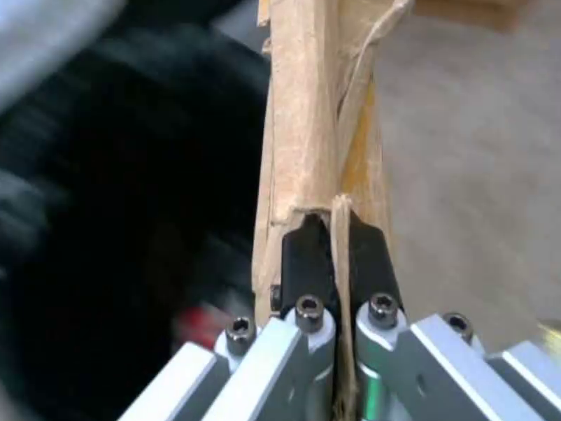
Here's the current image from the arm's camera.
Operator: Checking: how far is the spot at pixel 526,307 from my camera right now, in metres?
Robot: ~0.464 m
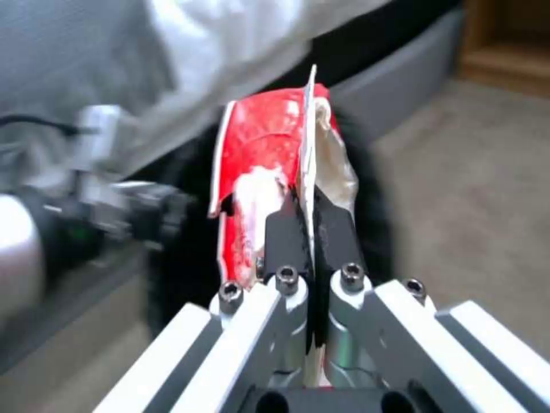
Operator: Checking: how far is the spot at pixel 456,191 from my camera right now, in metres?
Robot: ~0.736 m
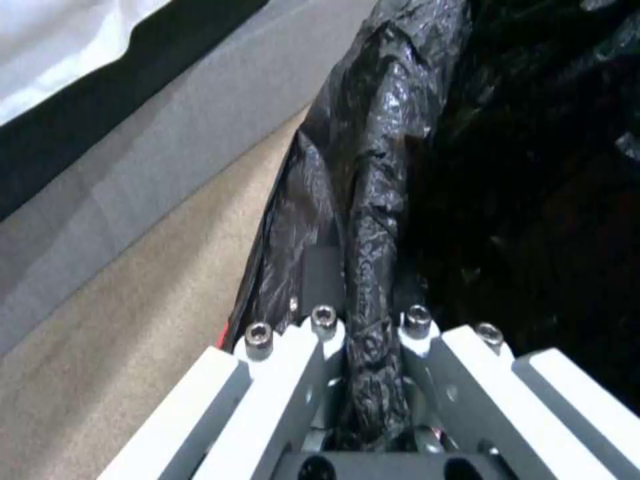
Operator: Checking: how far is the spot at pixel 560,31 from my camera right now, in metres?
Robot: ~0.157 m
